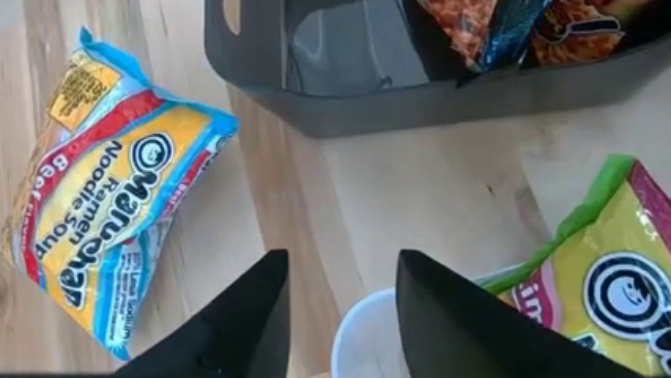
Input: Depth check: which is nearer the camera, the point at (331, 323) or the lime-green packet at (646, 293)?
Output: The lime-green packet at (646, 293) is nearer.
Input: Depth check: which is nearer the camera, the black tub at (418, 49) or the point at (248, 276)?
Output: The point at (248, 276) is nearer.
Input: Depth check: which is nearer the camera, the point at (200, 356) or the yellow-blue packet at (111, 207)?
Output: The point at (200, 356) is nearer.
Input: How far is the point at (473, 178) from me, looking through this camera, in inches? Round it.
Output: The depth is 10 inches.
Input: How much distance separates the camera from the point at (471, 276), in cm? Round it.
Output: The point at (471, 276) sits about 24 centimetres away.
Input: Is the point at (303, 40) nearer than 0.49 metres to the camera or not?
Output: Yes.
